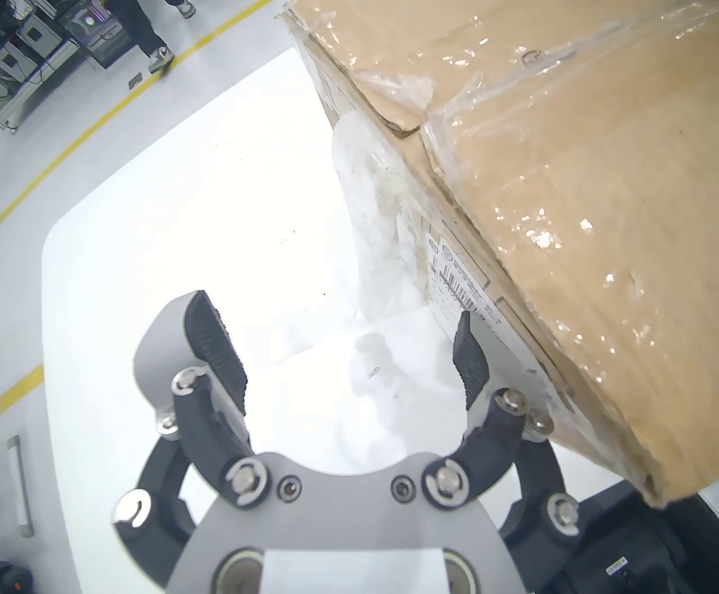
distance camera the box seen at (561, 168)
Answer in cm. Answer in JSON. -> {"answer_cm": 7.2}
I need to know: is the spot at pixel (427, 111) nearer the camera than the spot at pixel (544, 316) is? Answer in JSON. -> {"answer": false}
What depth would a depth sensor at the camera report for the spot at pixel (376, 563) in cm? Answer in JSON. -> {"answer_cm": 4.5}
